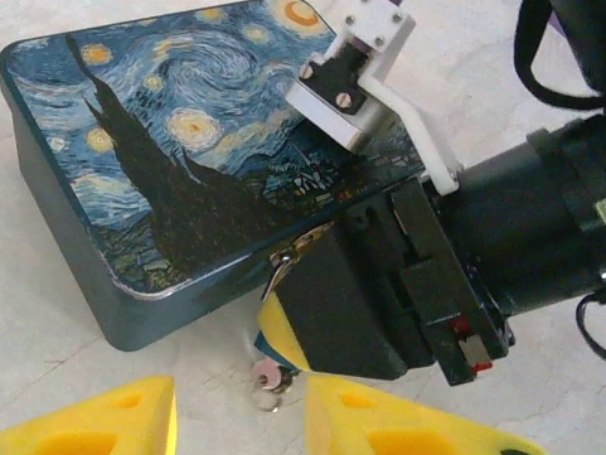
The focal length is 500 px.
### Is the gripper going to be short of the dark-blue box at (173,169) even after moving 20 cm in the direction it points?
No.

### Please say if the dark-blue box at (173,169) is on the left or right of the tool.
Left.

